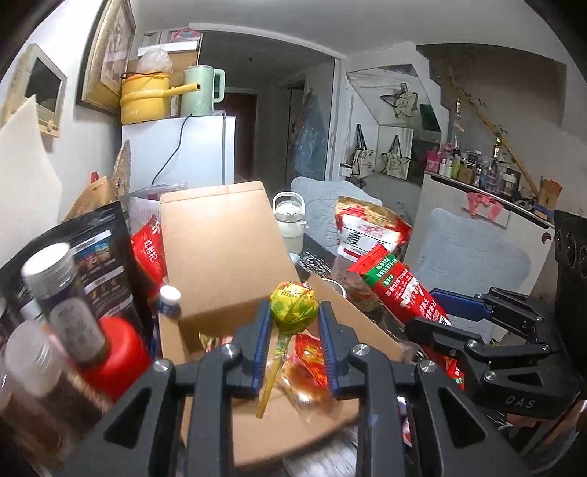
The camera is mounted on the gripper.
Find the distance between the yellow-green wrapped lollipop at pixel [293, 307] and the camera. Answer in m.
0.11m, roughly.

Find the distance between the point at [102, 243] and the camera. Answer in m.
0.22m, roughly.

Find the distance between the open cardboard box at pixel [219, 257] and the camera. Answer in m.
0.38m, roughly.

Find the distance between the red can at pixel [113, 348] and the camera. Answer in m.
0.17m, roughly.

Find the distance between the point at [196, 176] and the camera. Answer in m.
0.88m, roughly.

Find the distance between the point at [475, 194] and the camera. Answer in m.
1.13m, roughly.

